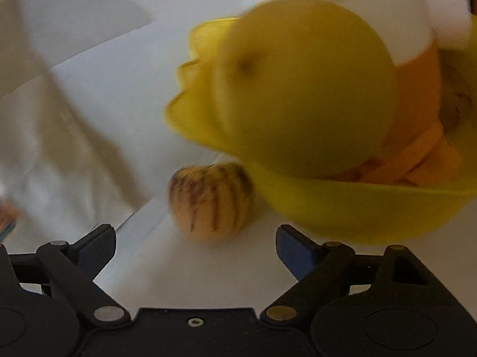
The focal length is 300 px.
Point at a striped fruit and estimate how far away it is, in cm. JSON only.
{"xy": [211, 200], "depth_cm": 16.3}
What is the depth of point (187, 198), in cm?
16.7
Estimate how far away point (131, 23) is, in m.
0.164
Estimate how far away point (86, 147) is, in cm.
16.2
